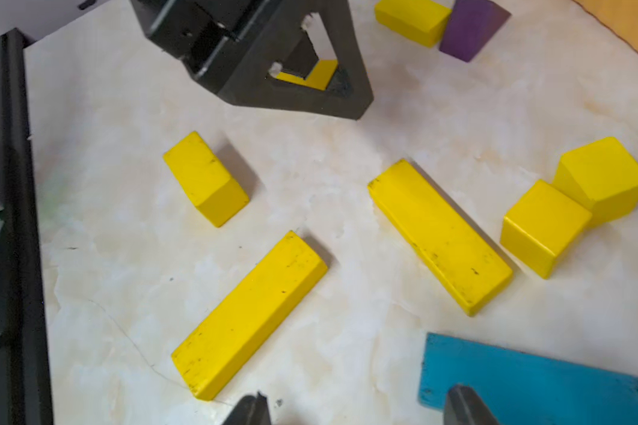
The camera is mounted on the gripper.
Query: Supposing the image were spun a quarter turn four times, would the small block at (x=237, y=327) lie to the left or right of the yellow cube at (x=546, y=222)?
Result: left
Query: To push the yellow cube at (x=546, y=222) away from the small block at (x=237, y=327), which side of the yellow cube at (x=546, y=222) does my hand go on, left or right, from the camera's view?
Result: left
